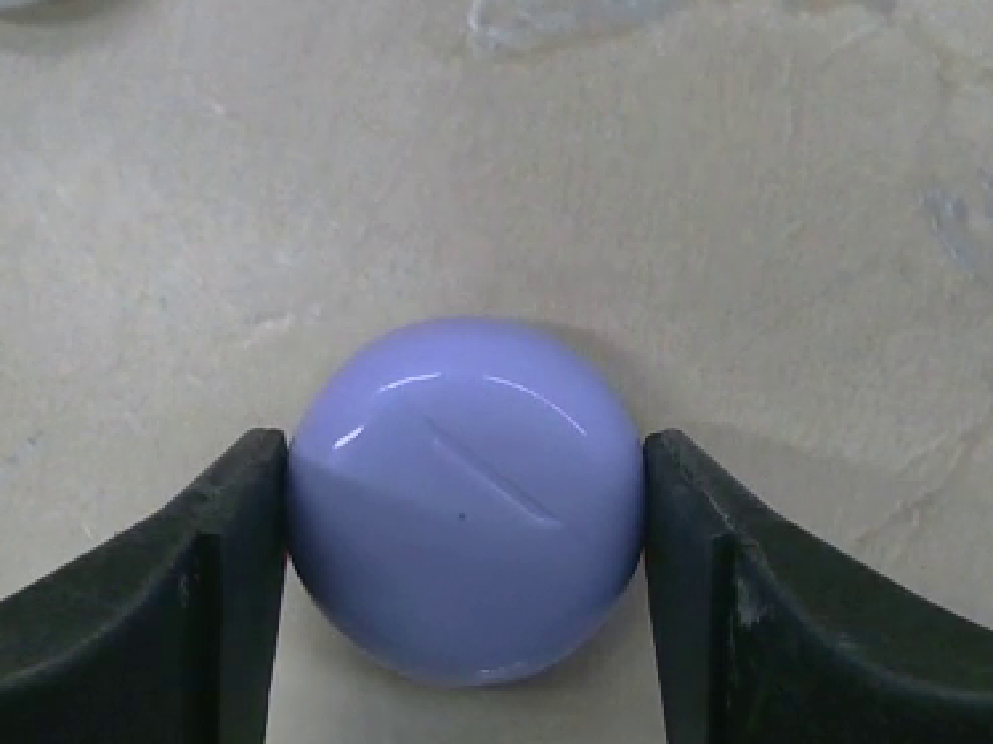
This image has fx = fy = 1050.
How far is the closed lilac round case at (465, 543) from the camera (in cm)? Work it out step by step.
True size ≈ 4.9 cm
Edges: (465, 320), (465, 684)
Size in pixels = 684 - 320 = 364 px
Depth = focal length × true size / size in pixels = 1050 × 4.9 / 364 = 14.1 cm
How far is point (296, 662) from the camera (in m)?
0.165
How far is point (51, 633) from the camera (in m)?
0.077
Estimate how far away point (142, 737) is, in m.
0.081
